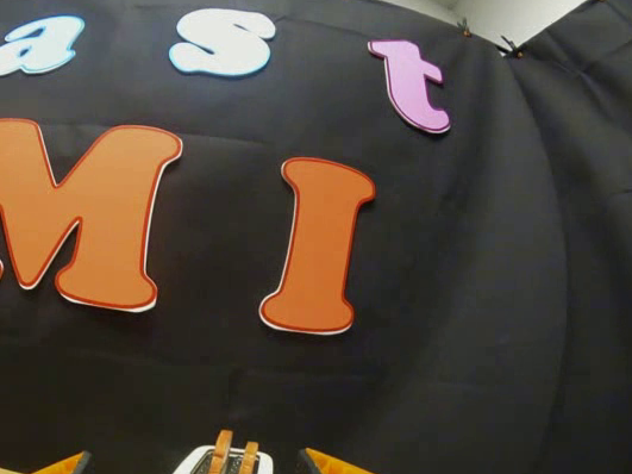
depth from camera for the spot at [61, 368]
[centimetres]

about 44.9 centimetres

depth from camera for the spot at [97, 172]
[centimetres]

about 51.9 centimetres

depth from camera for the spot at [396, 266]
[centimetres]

about 69.4 centimetres

